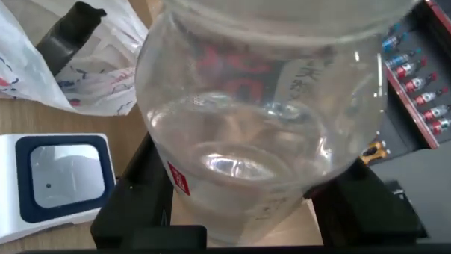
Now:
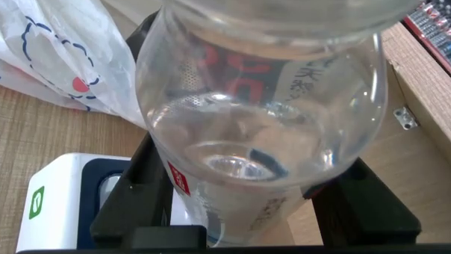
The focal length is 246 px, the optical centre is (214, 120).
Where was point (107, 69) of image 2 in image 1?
[24, 72]
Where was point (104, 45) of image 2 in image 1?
[18, 53]
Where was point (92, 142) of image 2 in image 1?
[22, 123]
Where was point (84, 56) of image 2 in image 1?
[3, 64]
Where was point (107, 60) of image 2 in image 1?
[23, 65]
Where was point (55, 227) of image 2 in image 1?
[1, 182]
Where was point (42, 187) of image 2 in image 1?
out of view
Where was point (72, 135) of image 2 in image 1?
[3, 120]
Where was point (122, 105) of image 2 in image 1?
[41, 96]
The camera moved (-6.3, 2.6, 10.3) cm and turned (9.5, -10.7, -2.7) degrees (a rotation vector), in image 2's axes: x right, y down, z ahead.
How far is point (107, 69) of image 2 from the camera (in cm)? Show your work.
Match in image 1: (24, 72)
Lens distortion: small
Without the rotation = (24, 72) rotated by (-9.5, 10.7, 2.7) degrees = (93, 110)
Parallax in y = 110 - 69 = 41 px
Pixels from centre = 110 - 120 = -10 px
Depth = (focal length * move down - pixels from centre * move ahead) / parallax = (246 * 2.6 - (-10) * 10.3) / 41 = (639.6 - (-103)) / 41 = 742.6 / 41 = 18.1 cm
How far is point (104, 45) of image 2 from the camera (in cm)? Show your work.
Match in image 1: (18, 53)
Lens distortion: small
Without the rotation = (18, 53) rotated by (-9.5, 10.7, 2.7) degrees = (90, 94)
Parallax in y = 94 - 45 = 49 px
Pixels from centre = 94 - 120 = -26 px
Depth = (focal length * move down - pixels from centre * move ahead) / parallax = (246 * 2.6 - (-26) * 10.3) / 49 = (639.6 - (-267.8)) / 49 = 907.4 / 49 = 18.5 cm
